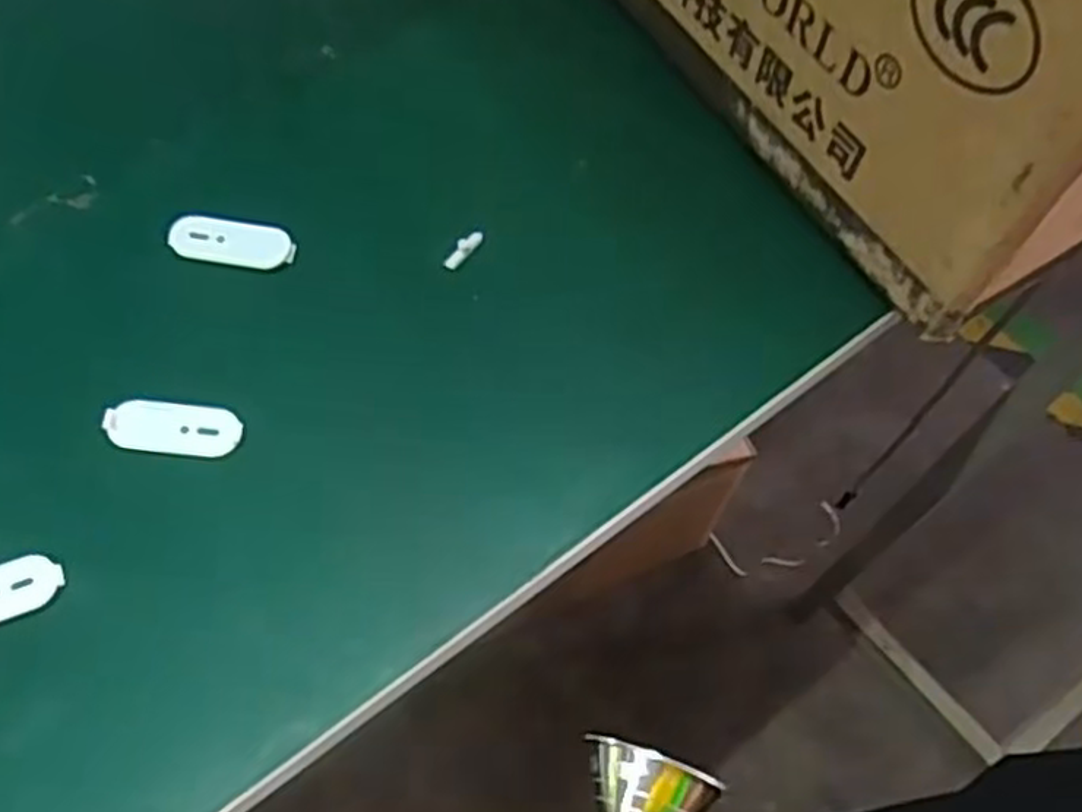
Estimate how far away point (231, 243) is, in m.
0.375
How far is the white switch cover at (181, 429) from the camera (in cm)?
35.1
